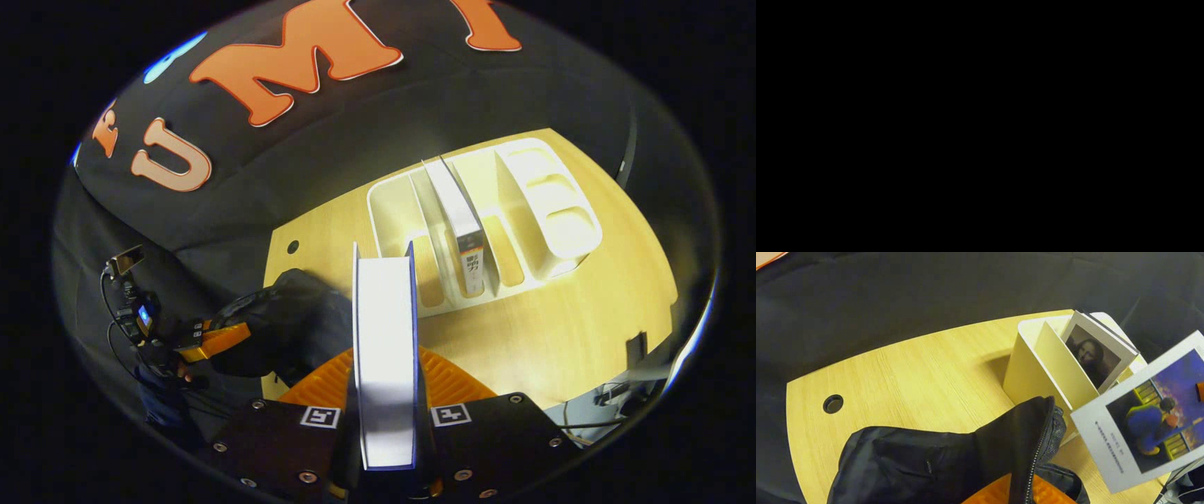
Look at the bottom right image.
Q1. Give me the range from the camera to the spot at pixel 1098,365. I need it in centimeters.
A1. Somewhere near 40.8 cm.

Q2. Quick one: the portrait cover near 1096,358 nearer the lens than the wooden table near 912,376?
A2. yes

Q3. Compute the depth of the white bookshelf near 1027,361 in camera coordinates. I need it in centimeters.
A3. Looks like 42.7 cm.

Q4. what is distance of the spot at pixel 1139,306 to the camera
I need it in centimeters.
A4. Maybe 100.6 cm.

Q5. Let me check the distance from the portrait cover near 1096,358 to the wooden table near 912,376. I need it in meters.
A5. Estimated: 0.436 m.

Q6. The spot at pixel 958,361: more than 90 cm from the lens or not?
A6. no

